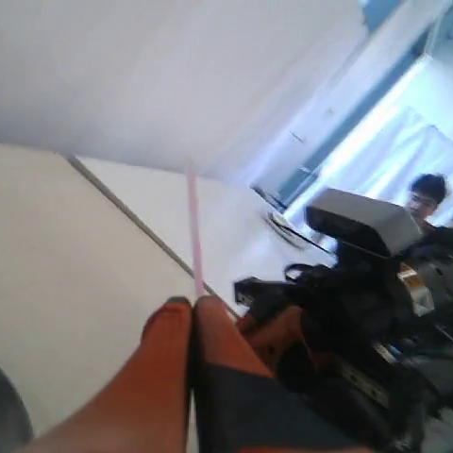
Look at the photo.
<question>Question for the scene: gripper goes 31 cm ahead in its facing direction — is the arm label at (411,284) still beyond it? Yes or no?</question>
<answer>No</answer>
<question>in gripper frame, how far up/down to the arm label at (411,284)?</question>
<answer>Down: 9.1 cm</answer>
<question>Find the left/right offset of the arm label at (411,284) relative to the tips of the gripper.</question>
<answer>Right: 14.9 cm</answer>
